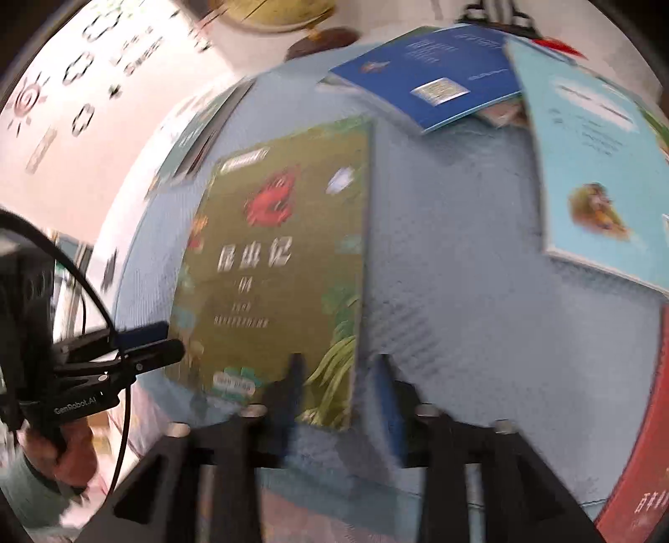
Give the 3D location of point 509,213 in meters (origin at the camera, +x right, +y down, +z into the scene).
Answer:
(0.097, -0.045, 0.116)

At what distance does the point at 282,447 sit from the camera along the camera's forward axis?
70mm

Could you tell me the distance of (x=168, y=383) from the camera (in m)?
0.18

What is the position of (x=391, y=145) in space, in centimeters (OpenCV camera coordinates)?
(3.8, -10.4, 15.6)

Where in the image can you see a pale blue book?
(602, 166)

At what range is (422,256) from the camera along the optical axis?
0.13 meters

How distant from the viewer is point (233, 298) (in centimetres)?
16.9

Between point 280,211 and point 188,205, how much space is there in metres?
0.14

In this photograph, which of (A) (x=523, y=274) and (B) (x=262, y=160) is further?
(B) (x=262, y=160)

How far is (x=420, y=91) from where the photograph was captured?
5.31 inches

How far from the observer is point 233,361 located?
15.6cm

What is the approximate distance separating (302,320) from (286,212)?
7.8cm

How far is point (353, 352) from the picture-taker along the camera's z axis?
0.13 m

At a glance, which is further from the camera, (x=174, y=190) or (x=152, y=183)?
(x=152, y=183)

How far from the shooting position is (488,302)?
0.366 feet

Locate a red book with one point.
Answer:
(639,438)

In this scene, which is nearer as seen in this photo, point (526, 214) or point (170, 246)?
point (526, 214)

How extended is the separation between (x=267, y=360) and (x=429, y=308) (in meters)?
0.10

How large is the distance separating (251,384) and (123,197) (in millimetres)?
585
